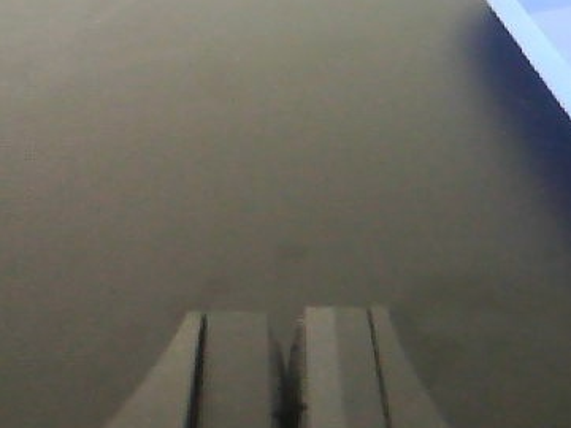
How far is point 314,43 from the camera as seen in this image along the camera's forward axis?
45.8 cm

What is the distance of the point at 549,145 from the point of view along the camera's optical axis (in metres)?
0.351

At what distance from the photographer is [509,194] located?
0.330m

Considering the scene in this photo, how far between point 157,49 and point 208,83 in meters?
0.061

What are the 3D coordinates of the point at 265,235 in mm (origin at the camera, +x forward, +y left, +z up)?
(332, 8, -9)

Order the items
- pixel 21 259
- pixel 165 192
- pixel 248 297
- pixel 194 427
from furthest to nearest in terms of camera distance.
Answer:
1. pixel 165 192
2. pixel 21 259
3. pixel 248 297
4. pixel 194 427

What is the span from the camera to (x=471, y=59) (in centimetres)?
41.7

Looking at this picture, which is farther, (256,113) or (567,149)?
(256,113)

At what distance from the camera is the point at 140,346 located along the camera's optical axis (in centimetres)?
29.4

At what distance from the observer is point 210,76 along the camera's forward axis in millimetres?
444

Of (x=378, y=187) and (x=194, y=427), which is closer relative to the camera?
(x=194, y=427)

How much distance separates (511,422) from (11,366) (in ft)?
0.581

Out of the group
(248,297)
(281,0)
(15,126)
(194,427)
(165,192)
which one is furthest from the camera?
(281,0)

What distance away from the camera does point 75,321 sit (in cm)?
30.7

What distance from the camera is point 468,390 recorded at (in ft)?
0.851

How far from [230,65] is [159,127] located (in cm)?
6.8

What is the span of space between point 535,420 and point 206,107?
0.793 feet

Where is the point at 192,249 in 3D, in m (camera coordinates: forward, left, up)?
(0.332, 0.039, -0.015)

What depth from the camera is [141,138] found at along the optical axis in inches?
15.88

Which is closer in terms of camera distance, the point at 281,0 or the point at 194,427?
the point at 194,427

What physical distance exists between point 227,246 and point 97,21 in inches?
10.38

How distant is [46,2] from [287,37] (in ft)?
0.665

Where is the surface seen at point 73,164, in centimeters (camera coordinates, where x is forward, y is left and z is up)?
(39.3, 10.6, 2.5)
